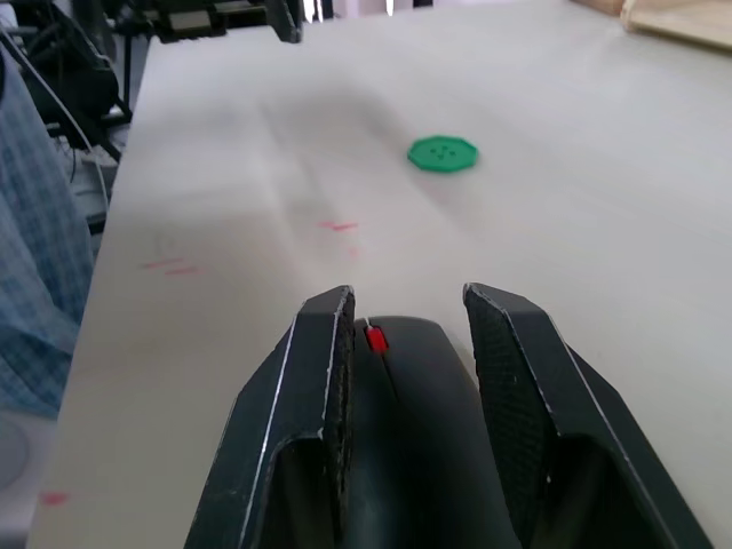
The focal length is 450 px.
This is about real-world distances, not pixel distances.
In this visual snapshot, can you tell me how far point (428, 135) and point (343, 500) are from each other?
0.310 m

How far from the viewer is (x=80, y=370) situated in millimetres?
189

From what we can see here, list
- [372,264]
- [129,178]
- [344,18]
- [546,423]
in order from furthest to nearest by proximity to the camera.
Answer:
[344,18] > [129,178] > [372,264] > [546,423]

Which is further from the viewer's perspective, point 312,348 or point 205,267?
point 205,267

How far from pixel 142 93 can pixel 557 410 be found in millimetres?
496

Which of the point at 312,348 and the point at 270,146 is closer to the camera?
the point at 312,348

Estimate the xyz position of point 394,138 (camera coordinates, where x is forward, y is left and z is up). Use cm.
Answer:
(33.8, -2.0, 9.9)

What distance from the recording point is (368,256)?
0.236 meters

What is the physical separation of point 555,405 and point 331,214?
0.217 m

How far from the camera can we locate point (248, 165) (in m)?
0.317

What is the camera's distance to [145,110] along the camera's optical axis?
0.407m

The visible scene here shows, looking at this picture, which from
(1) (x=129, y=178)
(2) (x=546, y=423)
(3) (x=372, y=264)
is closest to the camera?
(2) (x=546, y=423)

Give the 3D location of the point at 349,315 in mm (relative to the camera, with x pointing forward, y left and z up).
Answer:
(87, 3, -8)

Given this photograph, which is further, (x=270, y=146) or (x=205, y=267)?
(x=270, y=146)

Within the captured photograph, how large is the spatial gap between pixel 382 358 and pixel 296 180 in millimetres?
184

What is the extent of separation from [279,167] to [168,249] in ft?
0.329

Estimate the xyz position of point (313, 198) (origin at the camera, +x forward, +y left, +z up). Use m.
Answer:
(0.281, 0.033, 0.045)

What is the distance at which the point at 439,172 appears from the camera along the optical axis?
0.297m

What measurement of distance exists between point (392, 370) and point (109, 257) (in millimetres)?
186

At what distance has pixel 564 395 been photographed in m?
0.062

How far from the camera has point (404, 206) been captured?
270 millimetres

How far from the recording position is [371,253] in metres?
0.238

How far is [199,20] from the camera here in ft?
0.757
